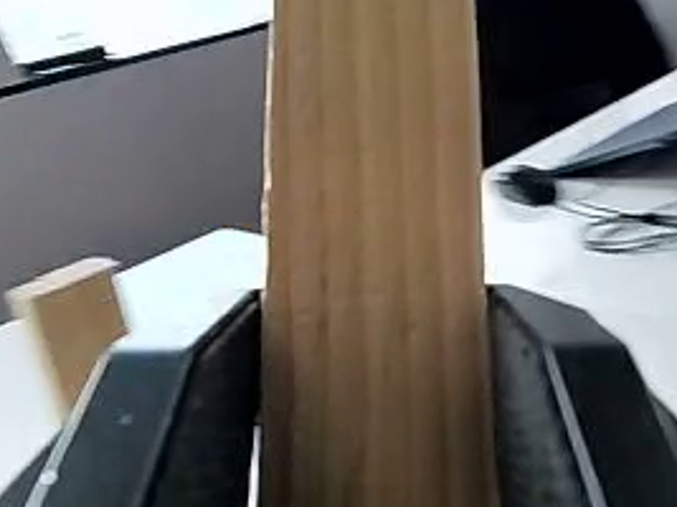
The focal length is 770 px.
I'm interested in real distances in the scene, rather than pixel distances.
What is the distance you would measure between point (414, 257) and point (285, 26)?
1.45 inches

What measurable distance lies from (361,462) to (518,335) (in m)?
0.025

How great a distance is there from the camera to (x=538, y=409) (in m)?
0.072

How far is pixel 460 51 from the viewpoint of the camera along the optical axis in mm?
104

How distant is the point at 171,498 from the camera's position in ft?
0.207

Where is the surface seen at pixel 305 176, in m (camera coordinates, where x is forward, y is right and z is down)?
(0.100, -0.004, -0.010)

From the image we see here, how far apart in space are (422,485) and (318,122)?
0.157ft

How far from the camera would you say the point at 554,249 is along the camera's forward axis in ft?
2.556

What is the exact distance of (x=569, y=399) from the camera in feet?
0.216

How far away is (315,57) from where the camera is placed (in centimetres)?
10.5

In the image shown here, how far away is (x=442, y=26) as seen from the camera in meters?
0.105

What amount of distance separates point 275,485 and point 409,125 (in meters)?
0.048

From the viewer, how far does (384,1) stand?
106mm

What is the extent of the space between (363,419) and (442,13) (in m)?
0.056

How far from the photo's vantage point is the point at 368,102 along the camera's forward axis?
10.2 cm

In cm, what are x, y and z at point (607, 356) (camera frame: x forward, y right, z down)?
(7.1, 2.5, 1.0)

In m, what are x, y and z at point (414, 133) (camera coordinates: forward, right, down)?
(0.101, 0.010, -0.016)
